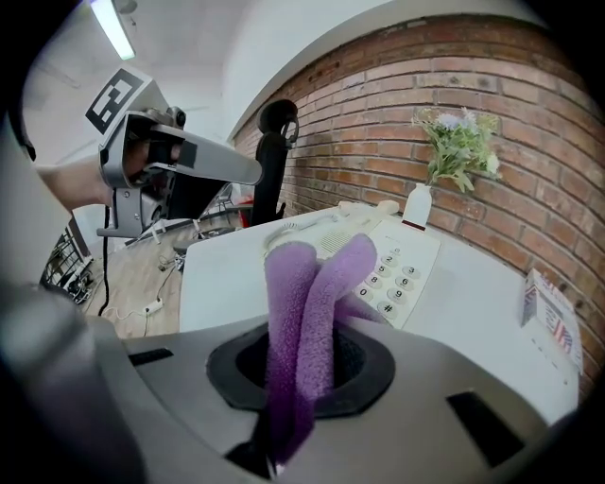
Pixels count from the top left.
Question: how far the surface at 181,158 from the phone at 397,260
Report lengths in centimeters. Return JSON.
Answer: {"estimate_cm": 23.8}

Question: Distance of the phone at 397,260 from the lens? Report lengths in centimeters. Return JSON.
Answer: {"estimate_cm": 15.4}

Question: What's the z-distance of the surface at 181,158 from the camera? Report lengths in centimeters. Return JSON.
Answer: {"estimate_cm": 8.2}

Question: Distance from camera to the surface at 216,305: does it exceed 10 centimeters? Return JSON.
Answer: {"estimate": true}

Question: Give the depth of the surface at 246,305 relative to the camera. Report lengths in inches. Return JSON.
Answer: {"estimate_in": 6.4}

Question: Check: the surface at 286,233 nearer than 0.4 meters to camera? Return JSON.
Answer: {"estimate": true}

